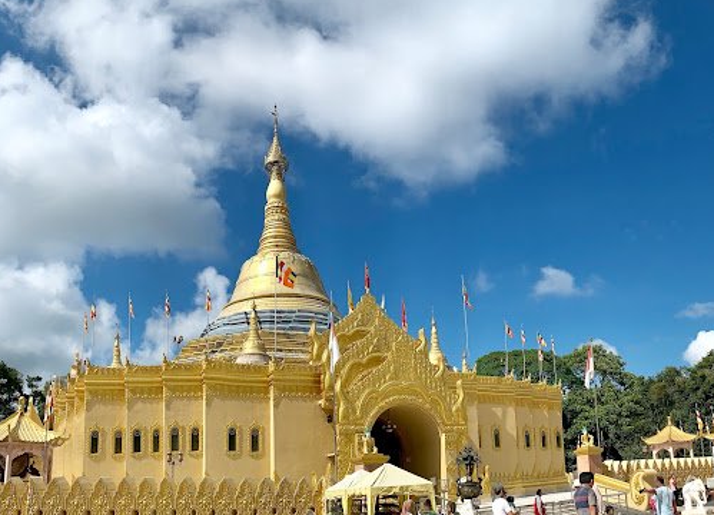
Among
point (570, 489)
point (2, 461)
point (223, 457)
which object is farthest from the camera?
point (2, 461)

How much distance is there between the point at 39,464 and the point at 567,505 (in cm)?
3638

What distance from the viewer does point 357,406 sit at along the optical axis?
31798 millimetres

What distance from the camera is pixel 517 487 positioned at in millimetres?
38151

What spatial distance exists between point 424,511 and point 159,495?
34.3 ft

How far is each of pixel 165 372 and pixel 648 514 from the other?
2114 cm

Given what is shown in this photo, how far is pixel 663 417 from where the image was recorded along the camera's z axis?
78.1 metres

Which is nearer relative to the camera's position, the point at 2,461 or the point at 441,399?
the point at 441,399

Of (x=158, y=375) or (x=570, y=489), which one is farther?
(x=570, y=489)

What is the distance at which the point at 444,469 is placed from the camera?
1314 inches

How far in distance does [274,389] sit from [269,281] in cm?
1364

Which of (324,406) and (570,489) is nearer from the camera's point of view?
(324,406)

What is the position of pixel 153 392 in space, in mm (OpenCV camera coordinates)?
(-8508, 5668, 32927)

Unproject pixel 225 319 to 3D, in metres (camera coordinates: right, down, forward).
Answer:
(-7.57, 3.59, 45.09)

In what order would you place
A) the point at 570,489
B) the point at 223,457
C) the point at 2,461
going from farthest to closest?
the point at 2,461 → the point at 570,489 → the point at 223,457

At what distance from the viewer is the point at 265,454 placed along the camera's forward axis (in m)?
32.6

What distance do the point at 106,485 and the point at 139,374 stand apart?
20.1 ft

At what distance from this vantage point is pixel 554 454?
41.8m

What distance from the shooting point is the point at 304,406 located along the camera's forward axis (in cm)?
3351

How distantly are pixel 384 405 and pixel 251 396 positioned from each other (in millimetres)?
5633

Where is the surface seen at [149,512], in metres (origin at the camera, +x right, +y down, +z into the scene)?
(-7.12, 8.77, 27.11)

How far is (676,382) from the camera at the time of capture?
79.4 m

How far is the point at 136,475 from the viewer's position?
105ft
